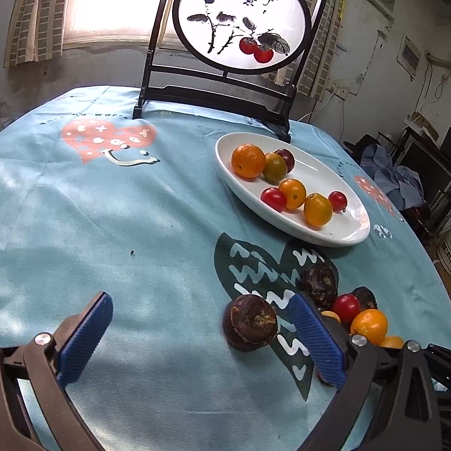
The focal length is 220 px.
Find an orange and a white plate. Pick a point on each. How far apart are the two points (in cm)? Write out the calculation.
Orange: pixel (247, 161), depth ≈ 26.8 cm
White plate: pixel (348, 228), depth ≈ 27.1 cm
Difference in the image plane ≈ 17.6 cm
Depth difference = 27.1 − 26.8 = 0.3 cm
Straight-line distance = √(difference in the image plane² + depth difference²) = √(17.6² + 0.3²) = 17.6 cm
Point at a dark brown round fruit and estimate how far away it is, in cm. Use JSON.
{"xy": [249, 321], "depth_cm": 14.1}
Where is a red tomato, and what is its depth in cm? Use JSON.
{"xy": [271, 196], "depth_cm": 23.3}
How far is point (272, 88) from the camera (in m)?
0.959
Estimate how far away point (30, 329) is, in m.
0.111
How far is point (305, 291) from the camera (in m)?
0.186
